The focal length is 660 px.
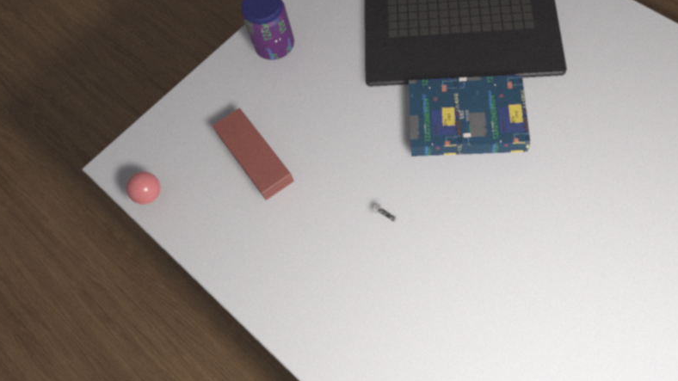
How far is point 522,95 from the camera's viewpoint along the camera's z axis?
43.91 inches

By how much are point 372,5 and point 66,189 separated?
1207 millimetres

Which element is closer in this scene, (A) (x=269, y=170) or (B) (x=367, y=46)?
(A) (x=269, y=170)

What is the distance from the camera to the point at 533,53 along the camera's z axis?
46.15 inches

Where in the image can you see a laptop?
(459, 21)

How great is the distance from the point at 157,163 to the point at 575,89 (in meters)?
0.744

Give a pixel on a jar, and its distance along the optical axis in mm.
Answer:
(268,24), 1156 mm

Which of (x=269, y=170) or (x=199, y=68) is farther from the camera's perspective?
(x=199, y=68)

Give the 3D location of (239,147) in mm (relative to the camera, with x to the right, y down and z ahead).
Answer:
(-170, -74, 1139)

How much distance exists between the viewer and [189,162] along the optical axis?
1174mm

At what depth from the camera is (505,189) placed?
108.2cm

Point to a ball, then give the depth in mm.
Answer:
[143, 187], 1103 mm

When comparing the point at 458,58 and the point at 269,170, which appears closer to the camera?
the point at 269,170

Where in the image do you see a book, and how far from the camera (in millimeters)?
(468, 116), 1110 millimeters

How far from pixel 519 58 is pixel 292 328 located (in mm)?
611

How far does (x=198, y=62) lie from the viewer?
2151 mm

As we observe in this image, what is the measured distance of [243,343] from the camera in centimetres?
174.1

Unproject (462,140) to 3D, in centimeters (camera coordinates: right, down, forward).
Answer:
(20.4, -8.2, 109.2)

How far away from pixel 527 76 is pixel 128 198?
0.730m

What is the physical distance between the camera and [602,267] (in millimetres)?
1009

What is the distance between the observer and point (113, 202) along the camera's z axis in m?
1.966
